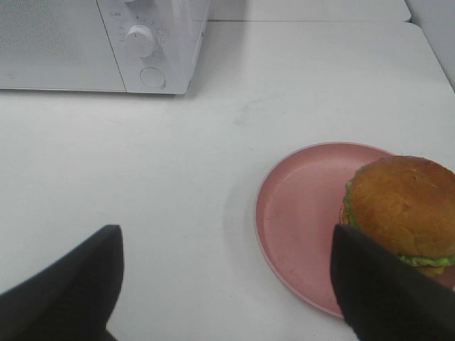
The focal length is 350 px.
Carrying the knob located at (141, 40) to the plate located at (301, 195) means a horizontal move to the right in the frame.
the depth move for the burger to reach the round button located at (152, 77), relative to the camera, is farther
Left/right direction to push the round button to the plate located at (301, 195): right.
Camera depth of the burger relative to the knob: closer.
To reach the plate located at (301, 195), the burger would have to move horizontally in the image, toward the left.
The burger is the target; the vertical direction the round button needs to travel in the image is down.
